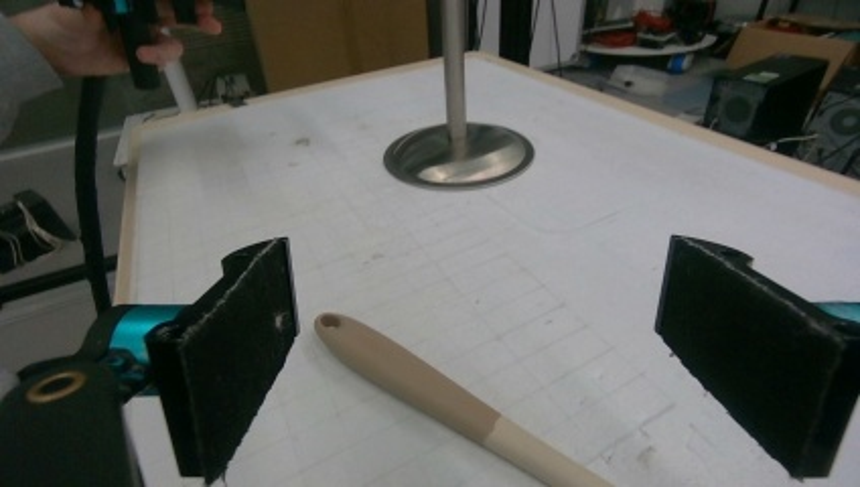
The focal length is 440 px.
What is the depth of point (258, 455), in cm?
20.1
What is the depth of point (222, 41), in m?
2.190
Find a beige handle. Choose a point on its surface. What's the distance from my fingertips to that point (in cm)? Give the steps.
Where the fingertips would meet: pixel (464, 268), depth ≈ 11.2 cm
Beige handle: pixel (368, 352), depth ≈ 22.3 cm
Forward = object depth − fingertip depth = 22.3 − 11.2 = 11.1 cm
Right of the fingertips ≈ -4.0 cm
Down from the fingertips ≈ 4.8 cm
Total distance = √(forward² + right² + down²) = √(11.1² + (-4.0)² + 4.8²) = 12.7 cm
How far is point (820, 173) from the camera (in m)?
0.357
